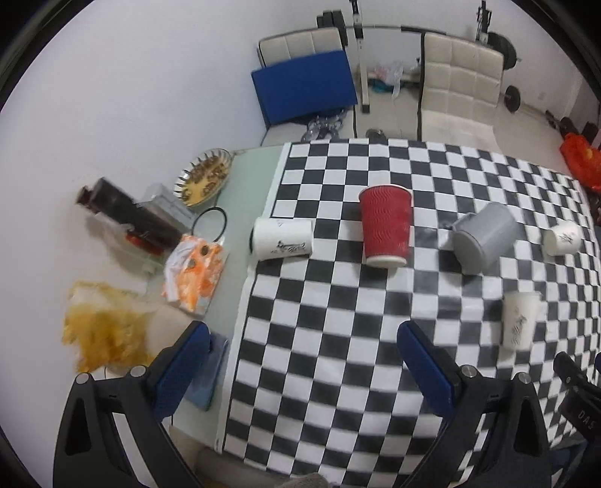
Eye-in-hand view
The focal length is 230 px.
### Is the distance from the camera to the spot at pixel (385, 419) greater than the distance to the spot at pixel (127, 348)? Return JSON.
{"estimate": true}

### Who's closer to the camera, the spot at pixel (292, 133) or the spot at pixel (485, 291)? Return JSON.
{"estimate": "spot at pixel (485, 291)"}

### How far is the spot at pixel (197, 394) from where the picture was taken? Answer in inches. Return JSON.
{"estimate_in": 13.7}

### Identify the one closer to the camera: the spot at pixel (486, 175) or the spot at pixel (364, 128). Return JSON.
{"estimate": "spot at pixel (486, 175)"}

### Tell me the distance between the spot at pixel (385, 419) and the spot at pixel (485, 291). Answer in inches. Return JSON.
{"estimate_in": 10.4}

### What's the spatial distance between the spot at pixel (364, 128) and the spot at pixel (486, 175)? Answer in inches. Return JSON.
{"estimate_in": 51.2}

